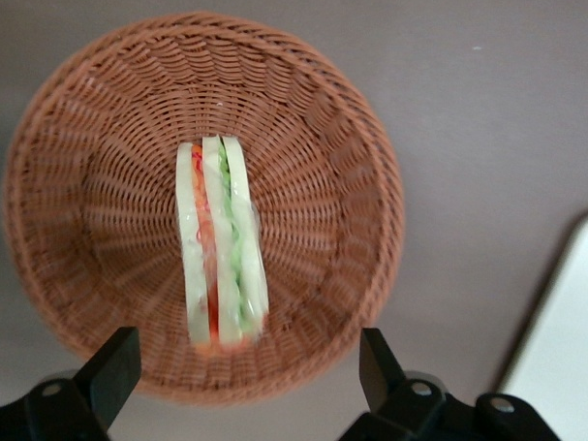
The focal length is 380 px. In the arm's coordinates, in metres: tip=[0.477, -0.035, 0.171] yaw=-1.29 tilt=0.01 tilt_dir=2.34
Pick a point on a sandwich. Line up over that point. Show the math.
Sandwich: at (227, 302)
Going straight down, the gripper lands at: (262, 274)
Offset right in the picture ≈ -0.020 m
Offset up in the picture ≈ -0.013 m
Picture right, in the arm's axes = (cos(yaw), sin(yaw)) = (cos(-1.29), sin(-1.29)) = (0.277, -0.961)
Picture up, in the arm's axes = (-sin(yaw), cos(yaw)) = (0.961, 0.277)
Move = offset right * picture right + offset up * picture up = -0.020 * (0.277, -0.961) + (-0.013) * (0.961, 0.277) = (-0.018, 0.016) m
Goal = tip + move = (0.477, -0.035) + (-0.018, 0.016) = (0.459, -0.019) m
Length of the move = sqrt((-0.018)^2 + 0.016^2) = 0.024 m
Lined up before moving (within 0.02 m)? 0.024 >= 0.02, so no
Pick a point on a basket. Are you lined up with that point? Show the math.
Basket: at (167, 81)
Going straight down, the gripper lands at: (262, 274)
Offset right in the picture ≈ -0.075 m
Offset up in the picture ≈ 0.132 m
Picture right, in the arm's axes = (cos(yaw), sin(yaw)) = (cos(-1.29), sin(-1.29)) = (0.277, -0.961)
Picture up, in the arm's axes = (-sin(yaw), cos(yaw)) = (0.961, 0.277)
Move = offset right * picture right + offset up * picture up = -0.075 * (0.277, -0.961) + 0.132 * (0.961, 0.277) = (0.106, 0.109) m
Goal = tip + move = (0.477, -0.035) + (0.106, 0.109) = (0.583, 0.074) m
Length of the move = sqrt(0.106^2 + 0.109^2) = 0.152 m
Lined up (within 0.02 m)? 0.152 >= 0.02, so no
